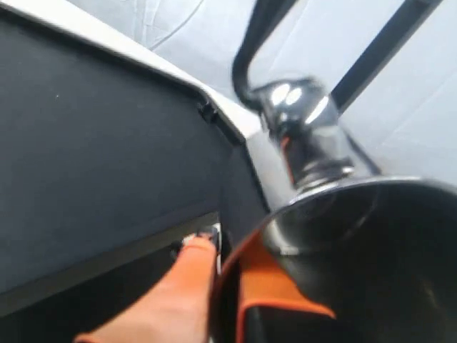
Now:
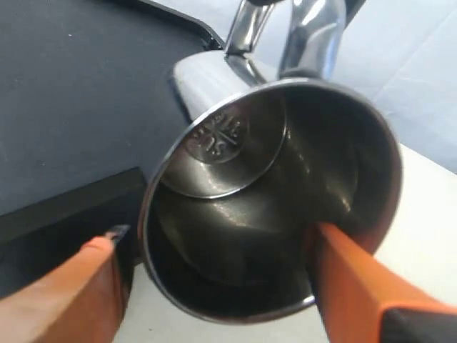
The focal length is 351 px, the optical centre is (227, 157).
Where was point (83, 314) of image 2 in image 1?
on the gripper
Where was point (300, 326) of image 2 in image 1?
out of view
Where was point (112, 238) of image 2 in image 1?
on the gripper
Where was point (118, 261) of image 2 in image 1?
on the gripper
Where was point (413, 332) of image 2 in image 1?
on the gripper
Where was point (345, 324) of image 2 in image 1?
on the gripper
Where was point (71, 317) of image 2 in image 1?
on the gripper
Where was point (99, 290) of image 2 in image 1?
on the gripper
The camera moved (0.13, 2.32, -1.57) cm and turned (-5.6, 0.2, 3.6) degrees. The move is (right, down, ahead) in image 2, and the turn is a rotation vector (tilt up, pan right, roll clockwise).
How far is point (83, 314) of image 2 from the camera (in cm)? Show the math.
Match in image 1: it moves with the camera, so can't triangulate
Depth by eye ≈ 7.3 cm
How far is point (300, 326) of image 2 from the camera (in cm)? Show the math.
Match in image 1: out of view, so can't triangulate
Depth by eye ≈ 35.5 cm
